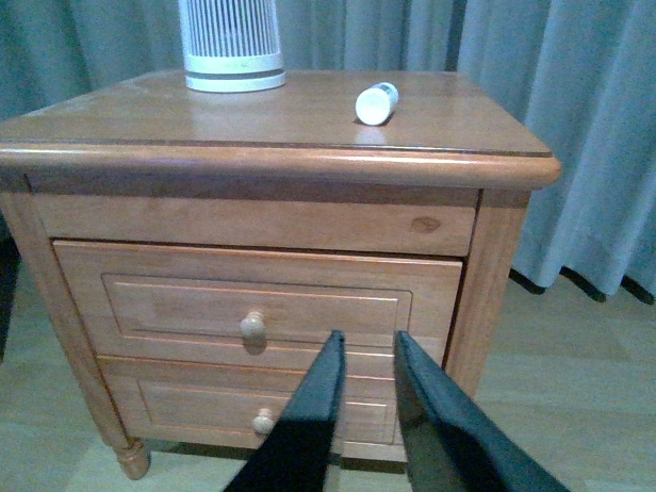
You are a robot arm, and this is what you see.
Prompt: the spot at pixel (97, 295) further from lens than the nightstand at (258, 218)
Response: Yes

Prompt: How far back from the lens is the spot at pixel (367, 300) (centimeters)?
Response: 39.3 cm

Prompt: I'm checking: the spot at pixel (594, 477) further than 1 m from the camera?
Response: No

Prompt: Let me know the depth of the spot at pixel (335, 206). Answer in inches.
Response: 13.6 in

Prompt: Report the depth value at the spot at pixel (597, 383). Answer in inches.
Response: 29.6 in

